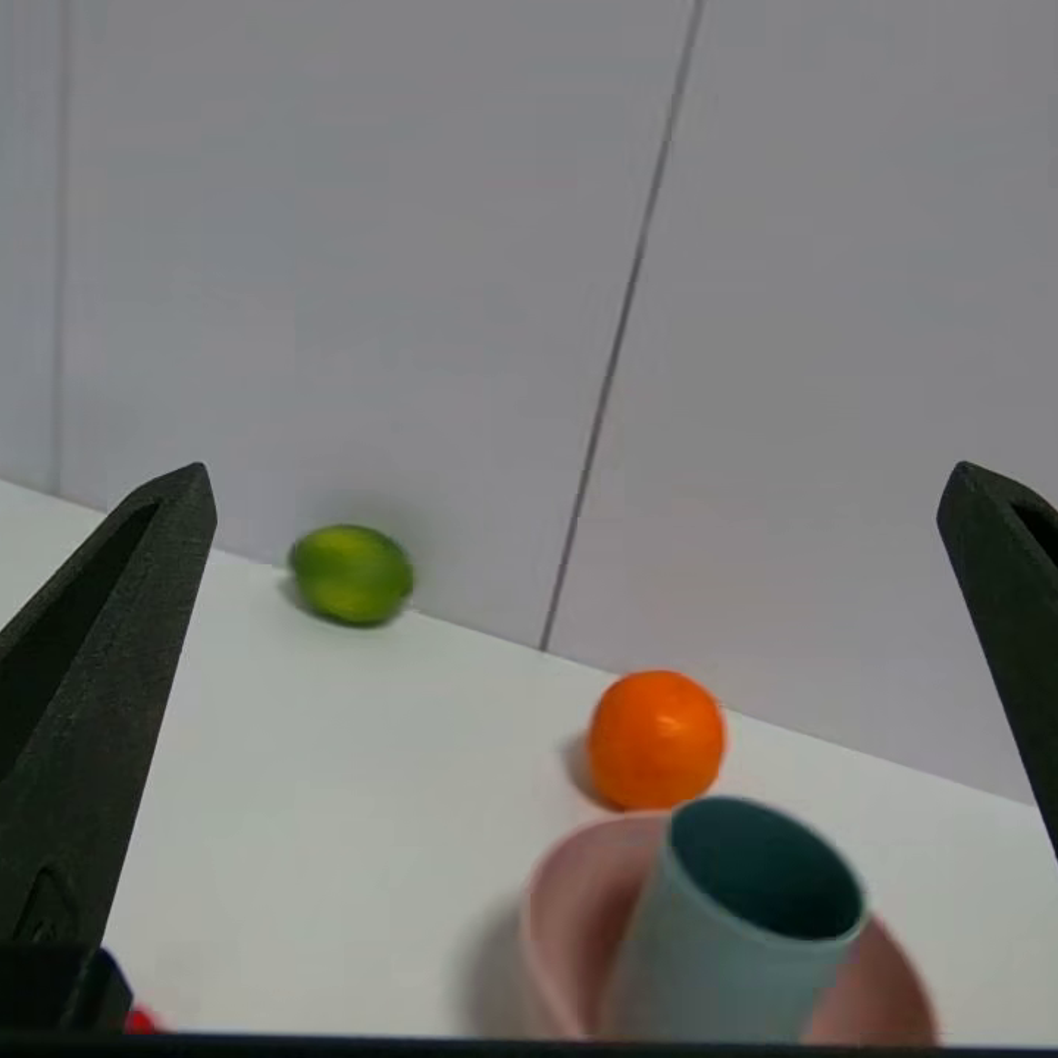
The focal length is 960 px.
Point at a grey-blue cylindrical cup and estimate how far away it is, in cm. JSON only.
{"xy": [754, 982], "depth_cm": 30.5}
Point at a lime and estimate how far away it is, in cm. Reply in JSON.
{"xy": [348, 560], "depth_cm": 64.1}
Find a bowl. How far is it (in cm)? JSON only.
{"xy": [591, 869], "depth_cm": 39.3}
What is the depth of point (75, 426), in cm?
73.7
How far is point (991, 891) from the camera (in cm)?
52.6
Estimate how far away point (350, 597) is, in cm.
64.4
